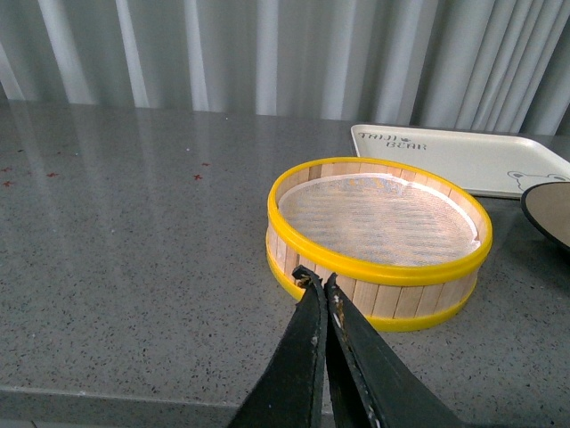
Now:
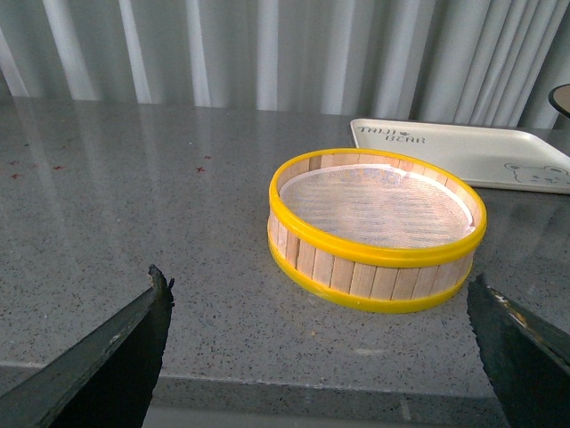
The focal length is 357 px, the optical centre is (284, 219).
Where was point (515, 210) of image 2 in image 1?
[519, 221]
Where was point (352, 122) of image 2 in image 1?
[352, 128]
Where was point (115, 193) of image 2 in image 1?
[110, 201]
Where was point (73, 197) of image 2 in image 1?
[66, 206]
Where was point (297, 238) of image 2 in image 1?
[297, 253]
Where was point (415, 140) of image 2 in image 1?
[416, 146]
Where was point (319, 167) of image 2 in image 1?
[319, 176]
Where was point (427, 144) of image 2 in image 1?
[428, 151]
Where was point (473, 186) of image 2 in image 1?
[476, 196]
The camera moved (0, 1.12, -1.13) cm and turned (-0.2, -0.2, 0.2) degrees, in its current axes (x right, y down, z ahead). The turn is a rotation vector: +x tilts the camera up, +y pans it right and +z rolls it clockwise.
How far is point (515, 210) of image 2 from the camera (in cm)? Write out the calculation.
In image 1: (519, 221)
Lens distortion: small
Corrected for the turn = (519, 221) rotated by (0.2, 0.2, -0.2) degrees = (521, 219)
Parallax in y = 219 − 210 = 9 px, too small to triangulate
Depth by eye ≈ 48.1 cm
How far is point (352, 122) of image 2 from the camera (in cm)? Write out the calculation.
In image 1: (352, 128)
Lens distortion: small
Corrected for the turn = (352, 128) rotated by (0.2, 0.2, -0.2) degrees = (353, 126)
Parallax in y = 126 − 122 = 4 px, too small to triangulate
Depth by eye ≈ 75.2 cm
